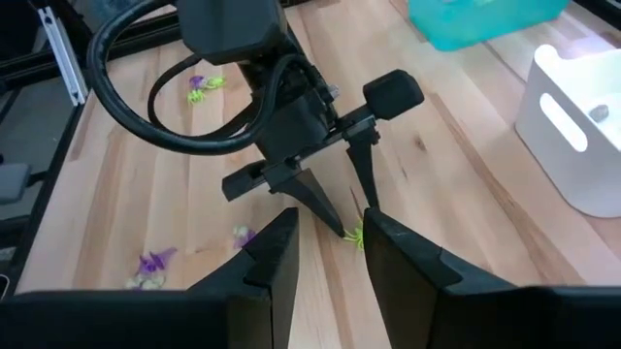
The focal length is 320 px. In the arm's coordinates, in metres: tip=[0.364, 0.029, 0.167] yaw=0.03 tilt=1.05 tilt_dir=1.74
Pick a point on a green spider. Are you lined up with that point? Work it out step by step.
Green spider: pixel (354, 237)
Going straight down, the gripper lands at: (374, 332)
Gap right in the image ≈ -0.009 m
Gap up in the image ≈ 0.077 m
Image right, in the arm's axes = (cos(yaw), sin(yaw)) = (cos(0.03), sin(0.03)) = (1.000, 0.030)
Image up, in the arm's axes = (-sin(yaw), cos(yaw)) = (-0.030, 1.000)
Move = gap right * image right + gap up * image up = -0.009 * (1.000, 0.030) + 0.077 * (-0.030, 1.000) = (-0.011, 0.077) m
New position = tip + move = (0.364, 0.029) + (-0.011, 0.077) = (0.353, 0.106) m
Length of the move = sqrt((-0.011)^2 + 0.077^2) = 0.078 m
Lined up (within 0.02 m)? 0.078 >= 0.02, so no
